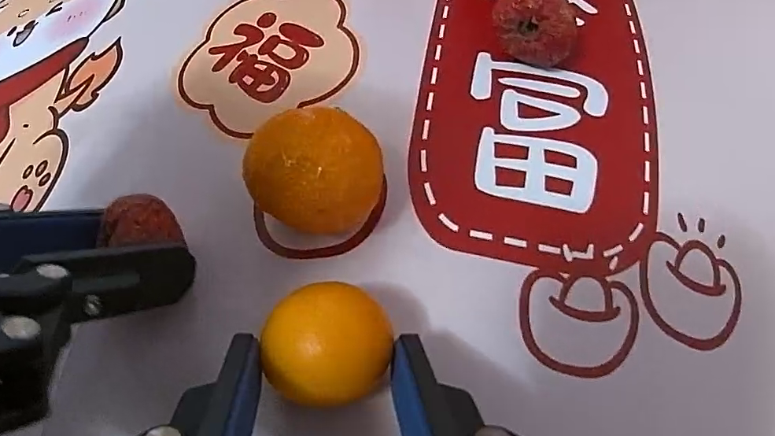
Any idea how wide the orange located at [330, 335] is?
33mm
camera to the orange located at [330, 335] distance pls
110mm
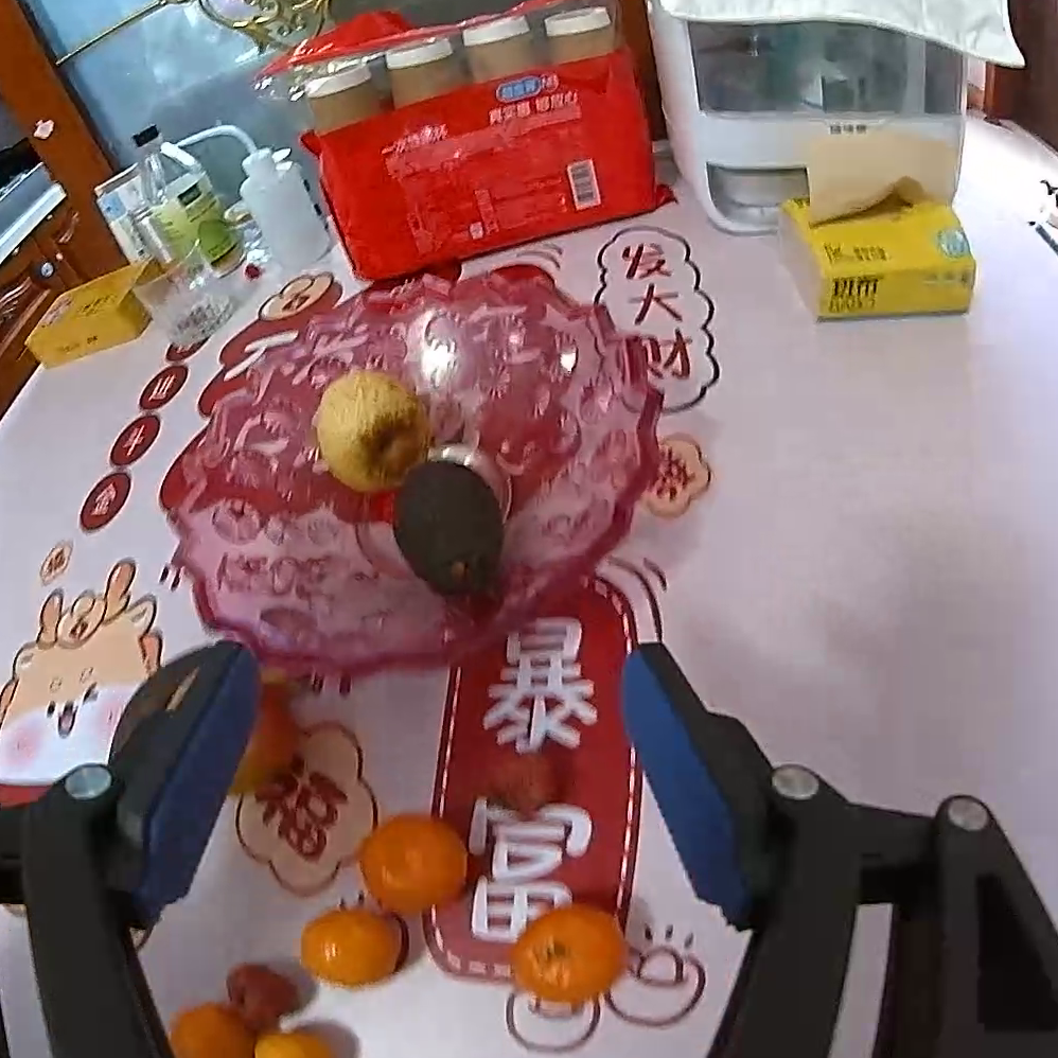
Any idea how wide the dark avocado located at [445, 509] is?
53mm
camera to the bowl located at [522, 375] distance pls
398mm
